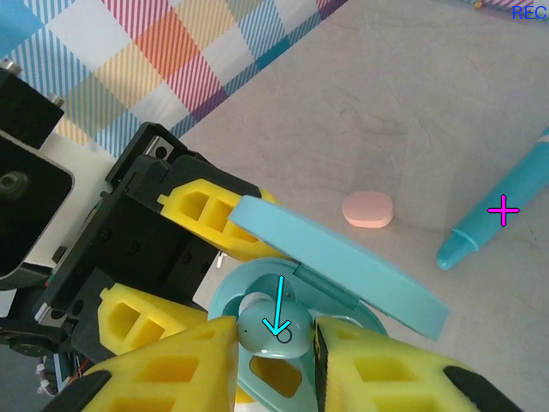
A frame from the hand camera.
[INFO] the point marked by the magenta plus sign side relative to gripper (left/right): Right.
